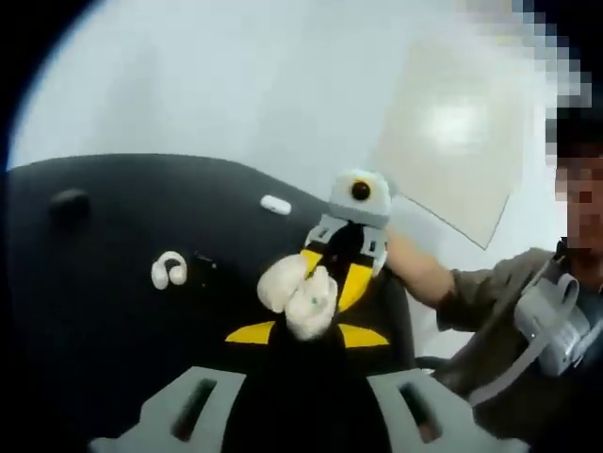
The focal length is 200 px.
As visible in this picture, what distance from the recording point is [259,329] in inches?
3.71

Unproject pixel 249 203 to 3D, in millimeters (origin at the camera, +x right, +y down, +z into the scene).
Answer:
(-106, -53, 344)

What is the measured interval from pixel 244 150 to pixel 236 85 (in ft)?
0.957

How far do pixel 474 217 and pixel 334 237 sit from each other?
642 mm

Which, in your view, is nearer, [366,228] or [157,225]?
[157,225]

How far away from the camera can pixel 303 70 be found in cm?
57.5

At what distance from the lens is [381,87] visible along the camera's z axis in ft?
1.705

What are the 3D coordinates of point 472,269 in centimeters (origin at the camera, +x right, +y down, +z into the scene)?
(63.5, 14.0, 56.6)

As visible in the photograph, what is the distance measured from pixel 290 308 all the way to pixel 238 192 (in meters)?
0.313

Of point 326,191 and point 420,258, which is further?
point 326,191

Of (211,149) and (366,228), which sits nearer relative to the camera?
(366,228)

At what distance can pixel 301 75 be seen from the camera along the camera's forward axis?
0.587m

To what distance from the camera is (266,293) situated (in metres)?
0.125

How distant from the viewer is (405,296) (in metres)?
0.256

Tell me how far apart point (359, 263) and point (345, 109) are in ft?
2.008

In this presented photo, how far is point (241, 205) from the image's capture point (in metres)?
0.320

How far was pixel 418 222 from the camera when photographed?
60.9 cm
